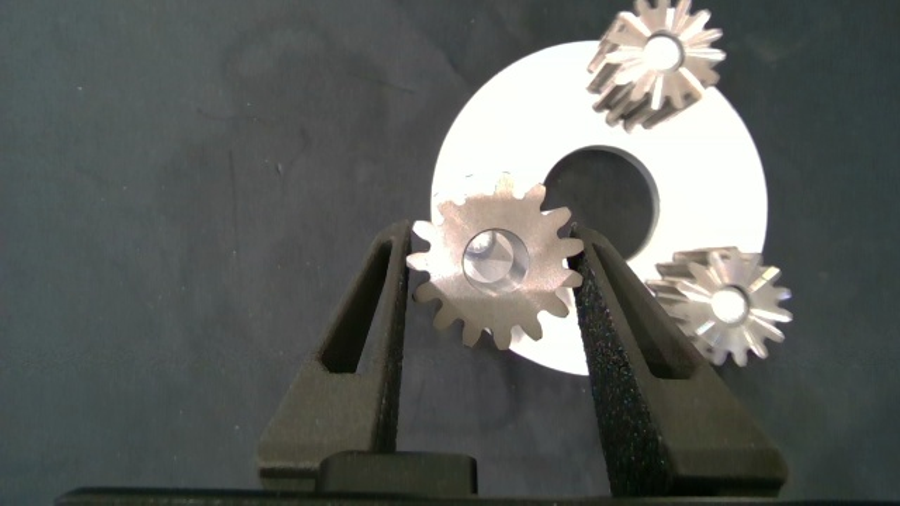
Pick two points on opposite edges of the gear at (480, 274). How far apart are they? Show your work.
Real span: about 3.5 cm
Endpoints: (423, 302), (560, 238)
Span in the image = sqrt((560 - 423)^2 + (302 - 238)^2) = 151 px
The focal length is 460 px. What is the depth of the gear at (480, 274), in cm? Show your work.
Distance = focal length * real span / span in the image = 460 * 3.5 / 151 = 10.7 cm
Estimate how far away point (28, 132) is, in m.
0.197
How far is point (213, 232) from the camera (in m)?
0.197
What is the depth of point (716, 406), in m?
0.072
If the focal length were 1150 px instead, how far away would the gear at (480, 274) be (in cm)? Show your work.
Distance = focal length * real span / span in the image = 1150 * 3.5 / 151 = 26.7 cm
